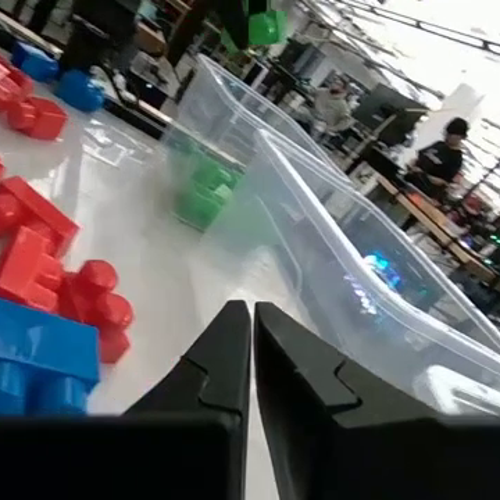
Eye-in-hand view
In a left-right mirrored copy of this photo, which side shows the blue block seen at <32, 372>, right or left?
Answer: Right.
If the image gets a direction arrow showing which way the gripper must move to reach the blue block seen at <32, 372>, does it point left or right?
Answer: Left.
